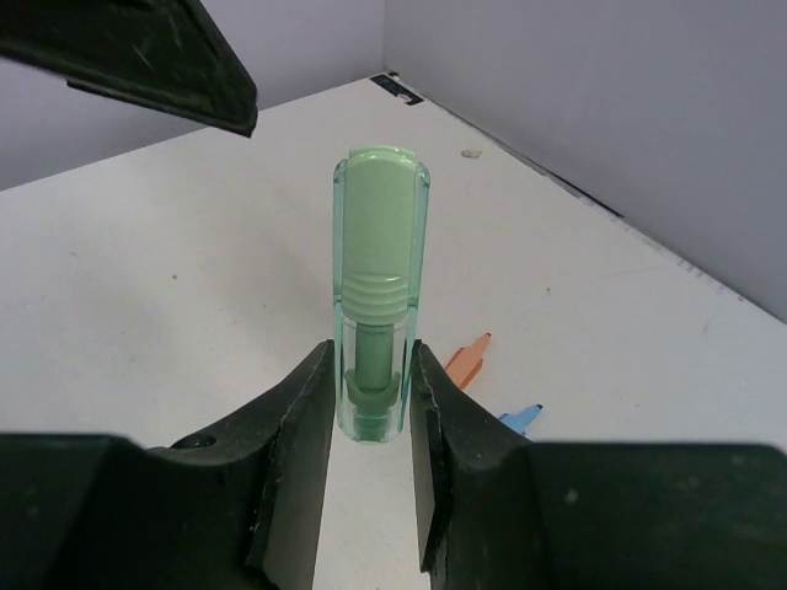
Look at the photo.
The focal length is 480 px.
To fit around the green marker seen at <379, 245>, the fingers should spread 2.5 cm.
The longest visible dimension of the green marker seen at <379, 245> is 8.6 cm.
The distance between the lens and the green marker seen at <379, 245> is 13.0 cm.
